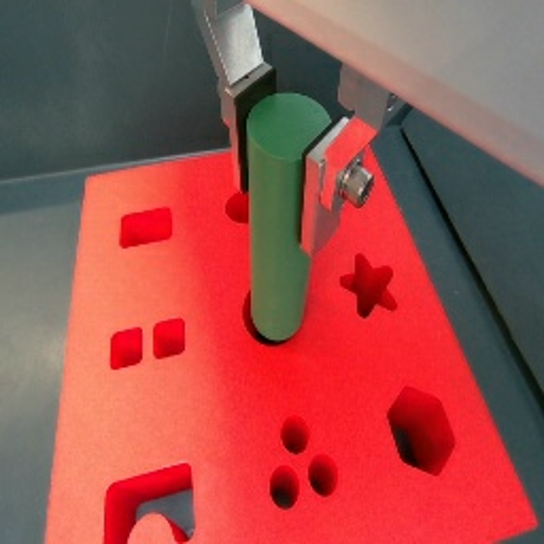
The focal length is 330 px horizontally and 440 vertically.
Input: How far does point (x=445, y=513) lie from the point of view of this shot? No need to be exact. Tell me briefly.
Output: Around 159 mm.
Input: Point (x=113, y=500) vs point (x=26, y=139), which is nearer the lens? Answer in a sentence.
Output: I'd say point (x=113, y=500).
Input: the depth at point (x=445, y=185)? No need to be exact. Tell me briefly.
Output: Roughly 312 mm.
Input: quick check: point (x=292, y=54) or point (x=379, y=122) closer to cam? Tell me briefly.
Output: Point (x=379, y=122), I think.
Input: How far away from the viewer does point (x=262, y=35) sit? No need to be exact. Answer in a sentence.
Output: It's roughly 299 mm from the lens.
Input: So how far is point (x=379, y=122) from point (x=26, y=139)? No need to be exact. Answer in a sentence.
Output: I get 334 mm.
